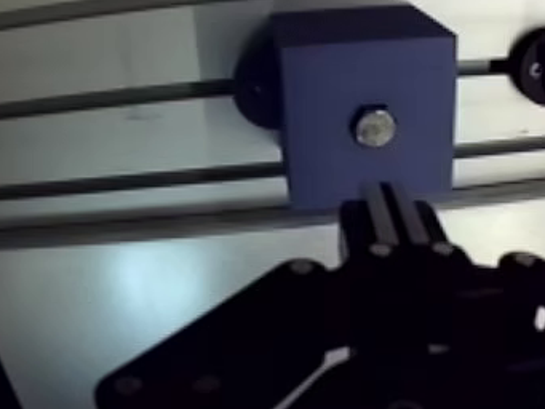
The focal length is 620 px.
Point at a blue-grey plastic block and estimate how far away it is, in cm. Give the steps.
Pixel: (368, 56)
Opposite edges: (284, 113), (454, 96)
Size in pixels = √((454 - 284)² + (113 - 96)²) = 171 px
Real size ≈ 7.4 cm
Depth = focal length × real size / size in pixels = 620 × 7.4 / 171 = 26.8 cm
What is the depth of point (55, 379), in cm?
38.1
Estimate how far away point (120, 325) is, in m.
0.364
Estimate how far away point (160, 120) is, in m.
0.325
